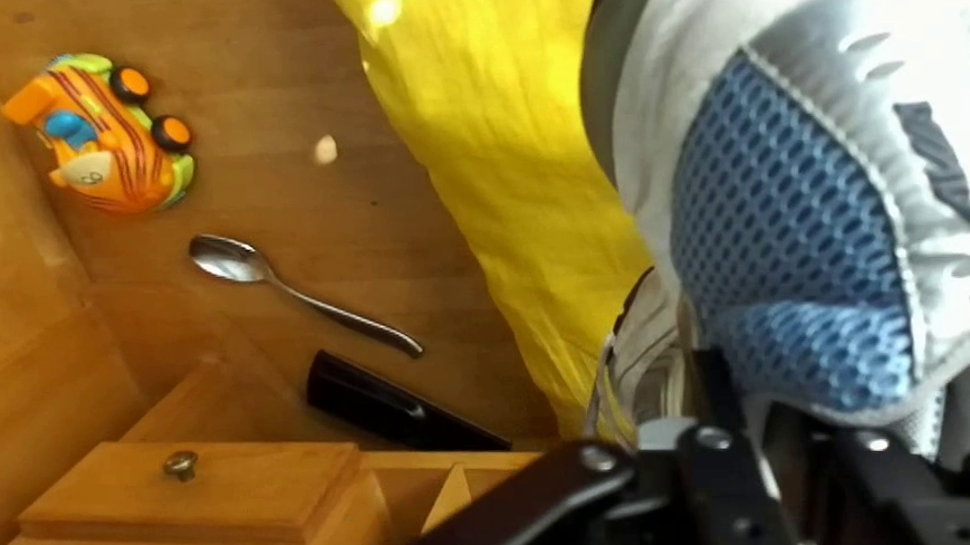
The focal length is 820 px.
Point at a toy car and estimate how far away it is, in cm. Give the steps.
Pixel: (112, 135)
Edges: (52, 183), (143, 108)
Size in pixels = √((143 - 52)² + (183 - 108)²) = 118 px
Actual size ≈ 8.6 cm
Depth = focal length · actual size / size in pixels = 820 · 8.6 / 118 = 59.8 cm
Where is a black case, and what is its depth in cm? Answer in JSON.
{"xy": [396, 407], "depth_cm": 71.5}
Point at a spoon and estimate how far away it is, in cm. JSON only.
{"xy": [306, 296], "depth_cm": 69.4}
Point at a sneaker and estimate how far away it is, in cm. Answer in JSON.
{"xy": [798, 206], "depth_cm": 13.9}
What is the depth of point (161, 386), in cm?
77.1
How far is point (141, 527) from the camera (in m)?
0.523
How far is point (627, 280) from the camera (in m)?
0.528
